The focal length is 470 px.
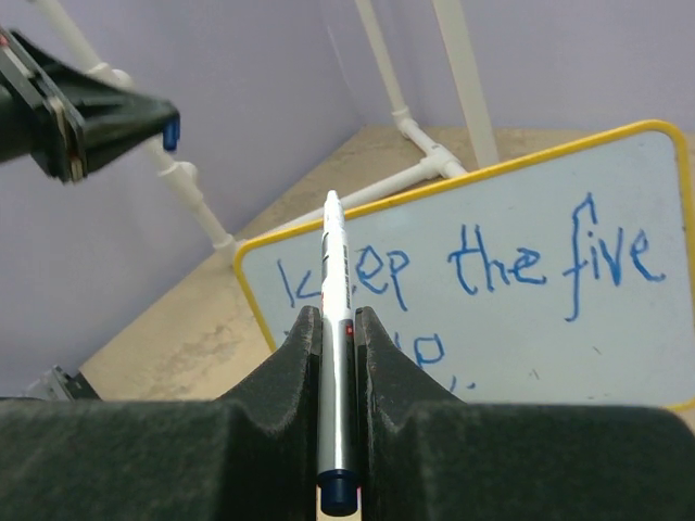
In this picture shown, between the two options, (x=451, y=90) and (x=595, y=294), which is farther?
(x=451, y=90)

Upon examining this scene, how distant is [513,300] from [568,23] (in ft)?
1.579

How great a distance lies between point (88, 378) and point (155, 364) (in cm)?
12.1

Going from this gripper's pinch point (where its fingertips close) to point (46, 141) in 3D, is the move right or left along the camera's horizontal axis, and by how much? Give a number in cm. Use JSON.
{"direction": "left", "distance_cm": 20.7}

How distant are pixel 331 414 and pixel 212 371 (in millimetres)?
516

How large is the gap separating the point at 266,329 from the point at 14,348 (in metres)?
0.524

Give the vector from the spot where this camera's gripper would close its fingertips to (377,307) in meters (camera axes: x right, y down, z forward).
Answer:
(0.024, 0.006, 0.189)

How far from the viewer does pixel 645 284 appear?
30.4cm

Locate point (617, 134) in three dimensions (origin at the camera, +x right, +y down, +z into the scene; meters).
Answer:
(0.157, -0.073, 0.273)

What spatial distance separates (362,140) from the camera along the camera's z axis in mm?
943

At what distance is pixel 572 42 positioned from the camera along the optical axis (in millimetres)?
629

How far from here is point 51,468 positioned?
3.1 cm

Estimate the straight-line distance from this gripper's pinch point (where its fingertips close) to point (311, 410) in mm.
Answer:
60

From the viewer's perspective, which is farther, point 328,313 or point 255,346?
point 255,346

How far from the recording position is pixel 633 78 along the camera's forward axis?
1.987 feet

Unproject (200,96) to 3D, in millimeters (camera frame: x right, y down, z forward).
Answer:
(-240, -267, 767)

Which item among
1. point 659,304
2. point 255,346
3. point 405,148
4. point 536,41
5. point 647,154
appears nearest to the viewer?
point 647,154

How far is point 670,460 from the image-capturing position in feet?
0.105

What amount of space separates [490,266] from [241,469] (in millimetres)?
293

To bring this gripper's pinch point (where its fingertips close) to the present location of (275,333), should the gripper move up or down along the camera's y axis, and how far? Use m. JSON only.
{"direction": "down", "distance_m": 0.027}

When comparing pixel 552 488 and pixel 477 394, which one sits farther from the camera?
pixel 477 394

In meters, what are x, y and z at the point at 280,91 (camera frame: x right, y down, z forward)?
(-0.123, -0.309, 0.865)

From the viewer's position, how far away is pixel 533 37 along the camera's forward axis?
65.7 cm

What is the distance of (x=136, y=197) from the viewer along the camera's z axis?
2.414 ft

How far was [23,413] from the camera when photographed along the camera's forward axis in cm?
3.3

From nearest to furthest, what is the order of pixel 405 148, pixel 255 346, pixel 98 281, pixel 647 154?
pixel 647 154 → pixel 255 346 → pixel 98 281 → pixel 405 148

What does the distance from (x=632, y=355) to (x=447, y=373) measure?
12.7 centimetres
